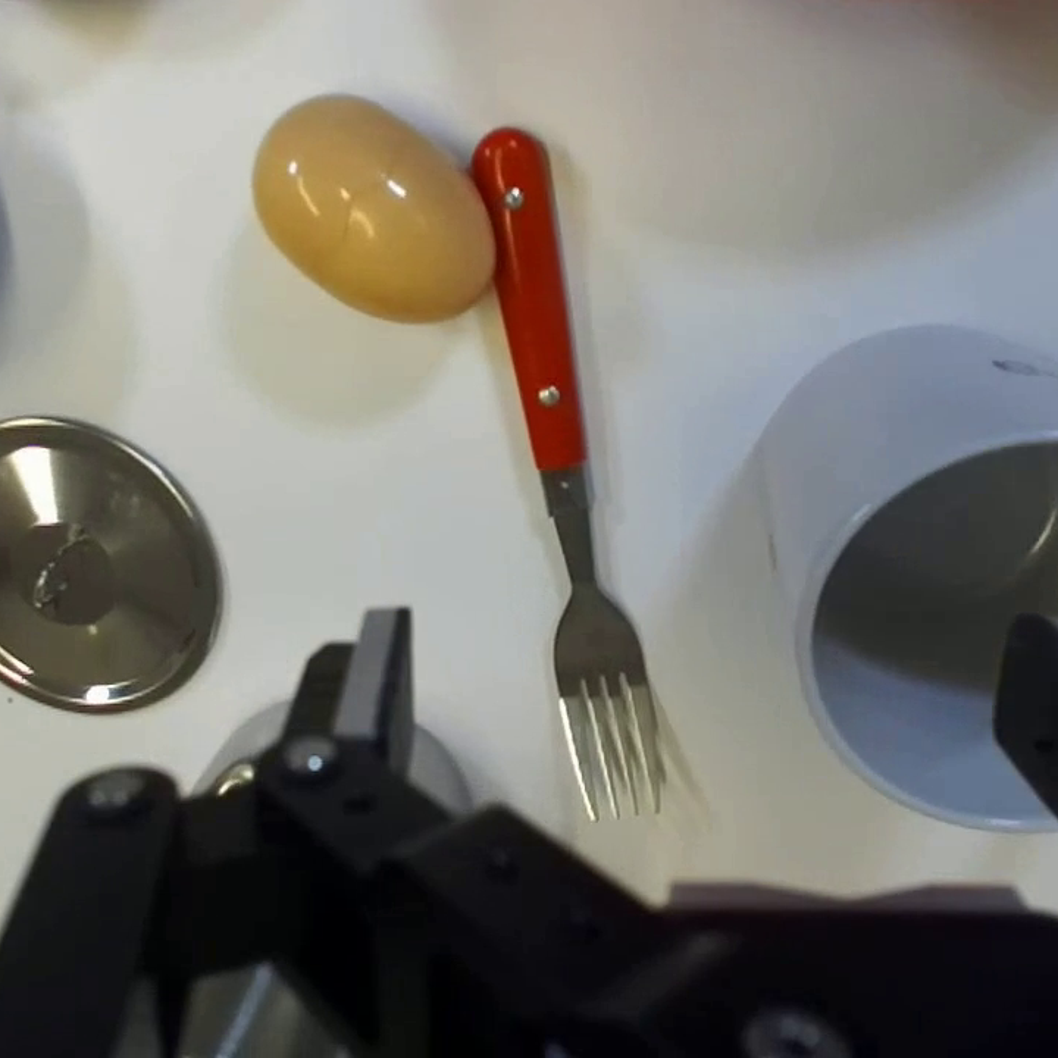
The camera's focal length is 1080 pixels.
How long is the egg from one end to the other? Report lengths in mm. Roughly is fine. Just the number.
62
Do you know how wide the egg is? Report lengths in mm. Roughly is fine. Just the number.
42
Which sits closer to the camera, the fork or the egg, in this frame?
egg
